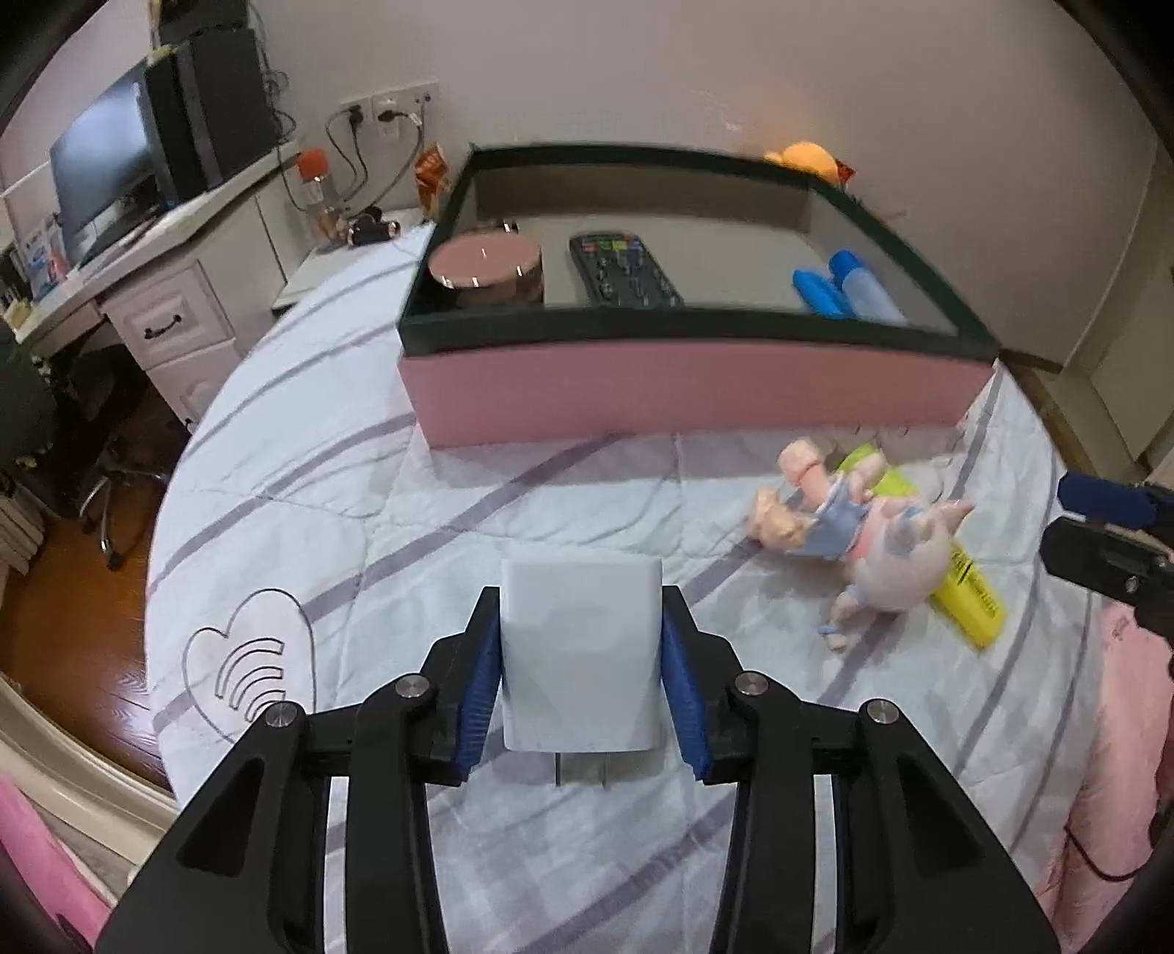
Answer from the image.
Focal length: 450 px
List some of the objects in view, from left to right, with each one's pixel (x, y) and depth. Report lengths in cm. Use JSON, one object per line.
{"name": "white desk", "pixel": [318, 267], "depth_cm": 81.0}
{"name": "bottle with red cap", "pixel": [325, 209], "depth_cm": 76.8}
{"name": "pink round container", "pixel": [494, 267], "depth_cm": 15.2}
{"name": "black remote control", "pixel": [616, 268], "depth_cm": 21.9}
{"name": "blue marker", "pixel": [816, 290], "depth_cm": 22.5}
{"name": "pink pig toy", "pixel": [894, 552], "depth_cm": 11.2}

